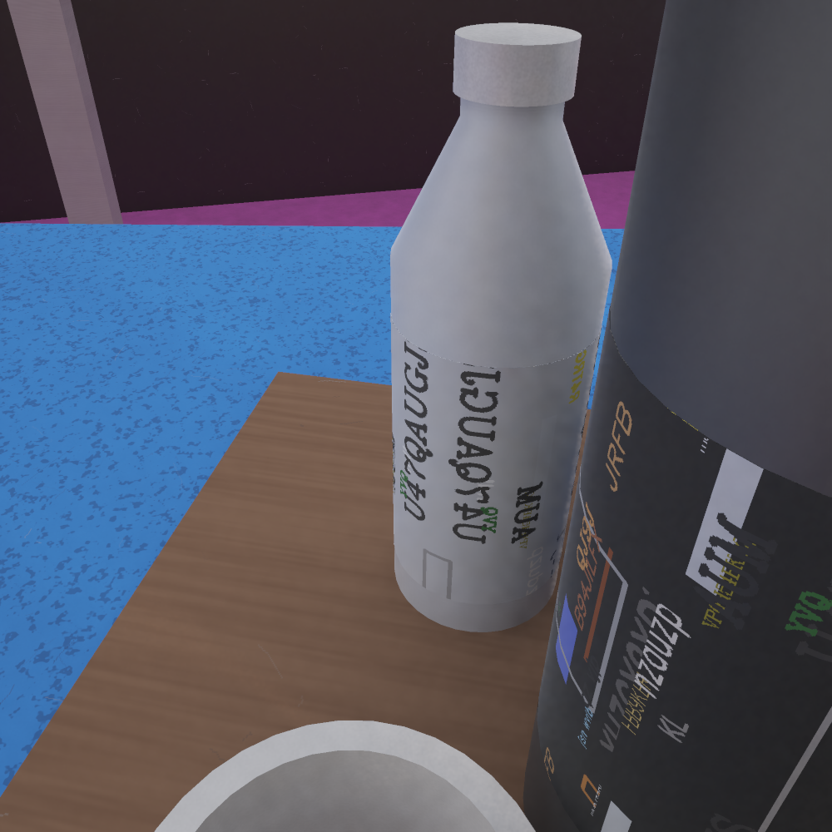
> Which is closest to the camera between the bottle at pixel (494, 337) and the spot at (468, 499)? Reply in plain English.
Looks like the bottle at pixel (494, 337).
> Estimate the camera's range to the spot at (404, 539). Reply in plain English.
The spot at (404, 539) sits about 256 millimetres away.
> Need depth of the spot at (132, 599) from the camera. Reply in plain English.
The camera is 272 millimetres from the spot at (132, 599).
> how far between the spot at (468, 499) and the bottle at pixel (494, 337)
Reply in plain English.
About 57 millimetres apart.
